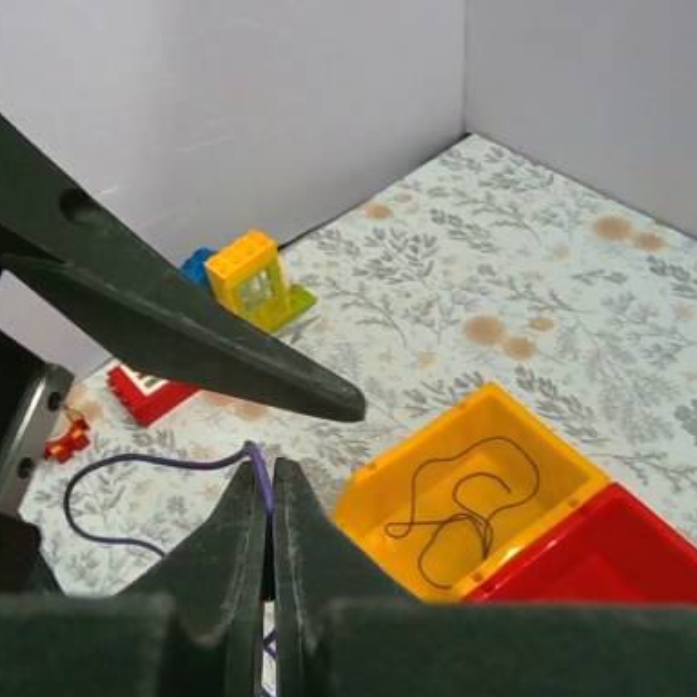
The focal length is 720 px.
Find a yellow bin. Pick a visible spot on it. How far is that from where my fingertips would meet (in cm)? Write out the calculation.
Where the fingertips would meet: pixel (271, 477), depth ≈ 14.9 cm
Yellow bin: pixel (481, 481), depth ≈ 59.7 cm
Forward = object depth - fingertip depth = 59.7 - 14.9 = 44.8 cm
Right of the fingertips ≈ 17.2 cm
Down from the fingertips ≈ 6.2 cm
Straight-line distance = sqrt(forward^2 + right^2 + down^2) = sqrt(44.8^2 + 17.2^2 + 6.2^2) = 48.4 cm
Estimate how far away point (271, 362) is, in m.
0.163
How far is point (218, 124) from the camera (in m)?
0.745
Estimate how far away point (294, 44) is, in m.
0.731
